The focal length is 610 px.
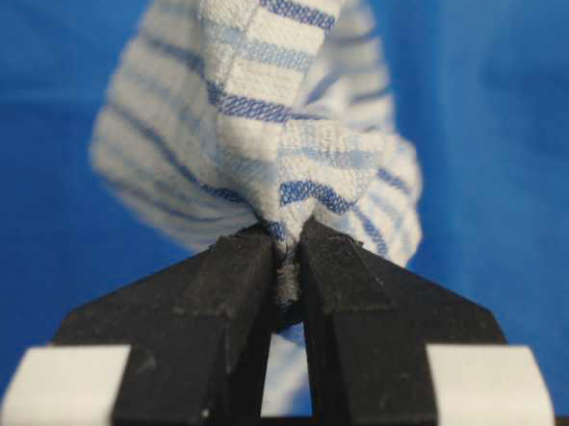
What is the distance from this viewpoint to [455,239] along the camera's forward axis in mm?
370

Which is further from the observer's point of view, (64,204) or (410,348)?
(64,204)

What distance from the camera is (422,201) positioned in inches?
14.76

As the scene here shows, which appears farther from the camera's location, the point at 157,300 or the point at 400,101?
the point at 400,101

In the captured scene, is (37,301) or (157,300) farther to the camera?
(37,301)

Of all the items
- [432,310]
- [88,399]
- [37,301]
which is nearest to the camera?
[88,399]

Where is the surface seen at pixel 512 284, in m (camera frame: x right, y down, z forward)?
(0.136, 0.043, 0.366)

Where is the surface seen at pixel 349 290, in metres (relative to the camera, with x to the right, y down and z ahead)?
(0.011, 0.013, 0.103)

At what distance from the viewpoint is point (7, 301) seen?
1.197 feet

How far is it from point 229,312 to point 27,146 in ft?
1.086

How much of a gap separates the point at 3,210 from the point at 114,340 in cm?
32.4

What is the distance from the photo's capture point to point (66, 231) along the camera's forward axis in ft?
1.224

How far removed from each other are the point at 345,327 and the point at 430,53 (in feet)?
1.097

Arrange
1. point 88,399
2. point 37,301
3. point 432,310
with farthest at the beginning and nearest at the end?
point 37,301
point 432,310
point 88,399

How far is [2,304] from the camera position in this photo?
365 millimetres

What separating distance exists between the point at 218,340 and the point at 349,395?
0.067 ft

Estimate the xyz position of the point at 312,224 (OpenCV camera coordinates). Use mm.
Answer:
(7, 3, 152)

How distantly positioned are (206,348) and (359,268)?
0.123 ft

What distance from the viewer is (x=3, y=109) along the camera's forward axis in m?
0.386

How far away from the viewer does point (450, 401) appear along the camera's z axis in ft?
0.238

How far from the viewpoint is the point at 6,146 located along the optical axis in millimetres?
382

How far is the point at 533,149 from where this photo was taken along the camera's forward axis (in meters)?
0.381

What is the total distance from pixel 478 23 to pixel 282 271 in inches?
12.26
